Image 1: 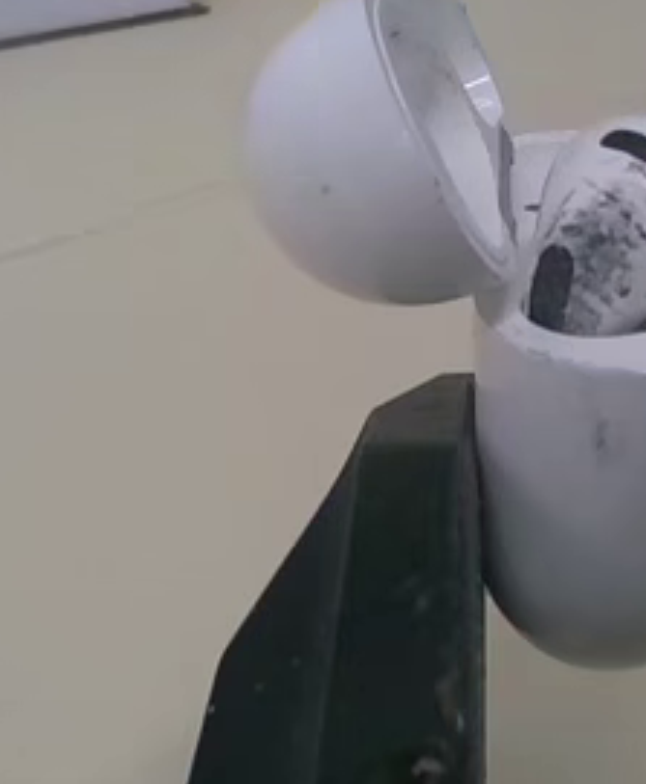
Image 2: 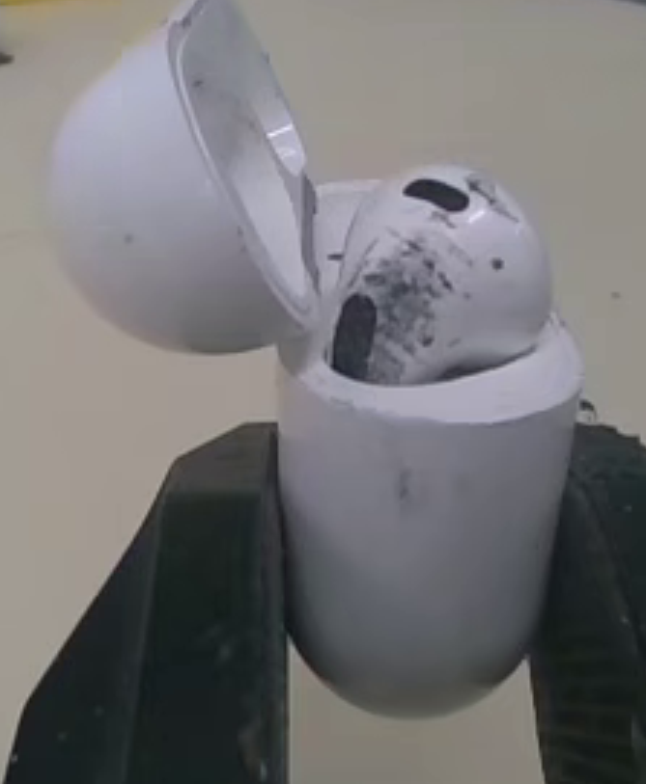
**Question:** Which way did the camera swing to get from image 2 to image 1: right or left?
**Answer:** left

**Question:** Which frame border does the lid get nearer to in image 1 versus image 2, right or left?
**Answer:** right

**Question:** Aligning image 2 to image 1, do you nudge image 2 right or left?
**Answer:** right

